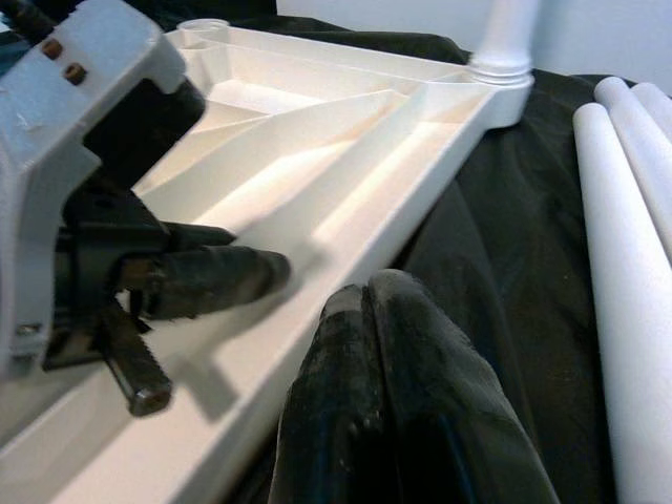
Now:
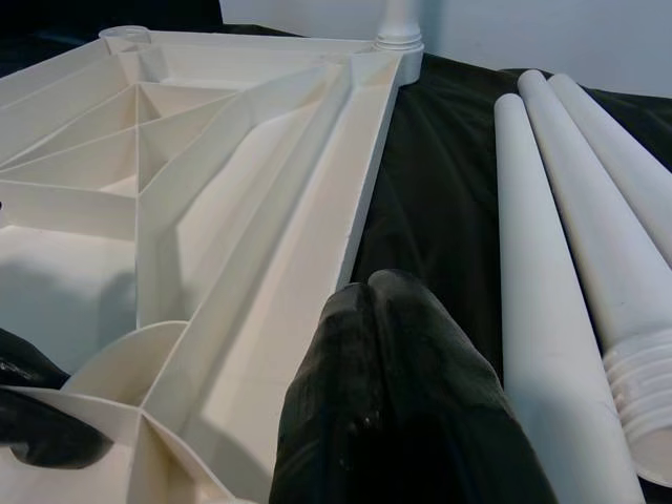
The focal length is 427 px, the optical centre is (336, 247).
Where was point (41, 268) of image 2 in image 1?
hidden
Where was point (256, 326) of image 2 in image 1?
hidden
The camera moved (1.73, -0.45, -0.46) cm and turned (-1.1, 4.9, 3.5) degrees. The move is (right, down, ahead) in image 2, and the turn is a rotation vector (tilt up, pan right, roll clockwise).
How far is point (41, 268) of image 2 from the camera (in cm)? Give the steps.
In image 1: hidden, so can't triangulate
Estimated depth: about 21.7 cm
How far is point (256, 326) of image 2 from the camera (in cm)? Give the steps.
In image 1: hidden, so can't triangulate
Estimated depth: about 17.3 cm
